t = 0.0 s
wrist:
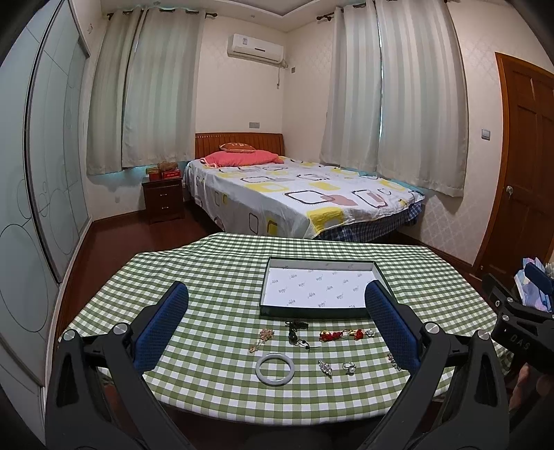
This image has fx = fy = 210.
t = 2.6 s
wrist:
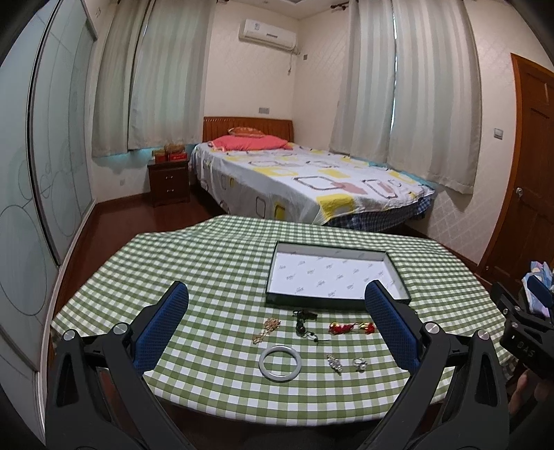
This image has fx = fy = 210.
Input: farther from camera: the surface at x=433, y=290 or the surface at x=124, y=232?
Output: surface at x=124, y=232
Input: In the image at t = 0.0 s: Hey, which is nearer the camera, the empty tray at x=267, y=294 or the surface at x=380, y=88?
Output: empty tray at x=267, y=294
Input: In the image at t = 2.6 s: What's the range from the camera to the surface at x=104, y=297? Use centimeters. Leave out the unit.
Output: 35.3
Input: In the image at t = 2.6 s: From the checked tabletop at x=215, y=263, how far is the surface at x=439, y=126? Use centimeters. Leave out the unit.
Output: 195.4
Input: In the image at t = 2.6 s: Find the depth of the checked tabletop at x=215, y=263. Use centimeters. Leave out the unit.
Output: 53.7
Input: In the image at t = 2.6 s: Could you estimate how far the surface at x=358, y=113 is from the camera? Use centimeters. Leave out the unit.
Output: 192.9
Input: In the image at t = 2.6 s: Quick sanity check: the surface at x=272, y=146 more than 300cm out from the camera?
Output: No
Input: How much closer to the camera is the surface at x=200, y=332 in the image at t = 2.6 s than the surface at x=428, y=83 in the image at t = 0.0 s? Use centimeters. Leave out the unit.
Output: 89.1
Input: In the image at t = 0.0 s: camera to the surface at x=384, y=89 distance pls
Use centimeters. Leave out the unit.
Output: 163.6
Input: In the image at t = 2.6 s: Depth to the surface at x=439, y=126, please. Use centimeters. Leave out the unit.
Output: 129.3
